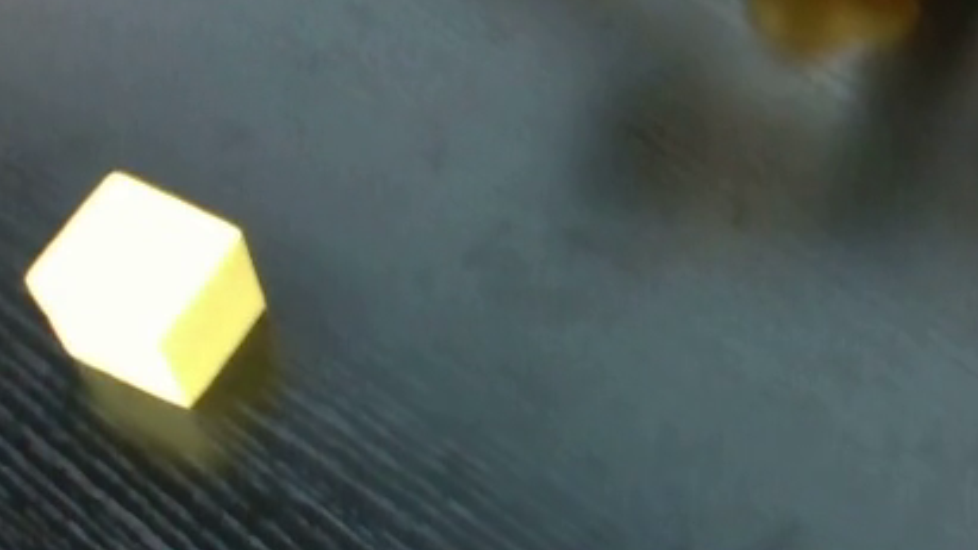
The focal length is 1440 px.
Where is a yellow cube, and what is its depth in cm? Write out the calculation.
Position in the image: (143, 286)
Edge pixels: (94, 368), (200, 208)
Apparent span = sqrt((200 - 94)^2 + (368 - 208)^2) = 192 px
True span: about 4.9 cm
Distance = focal length * true span / apparent span = 1440 * 4.9 / 192 = 36.8 cm
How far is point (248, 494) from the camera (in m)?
0.348
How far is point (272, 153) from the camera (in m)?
0.395
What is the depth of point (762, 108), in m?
0.420
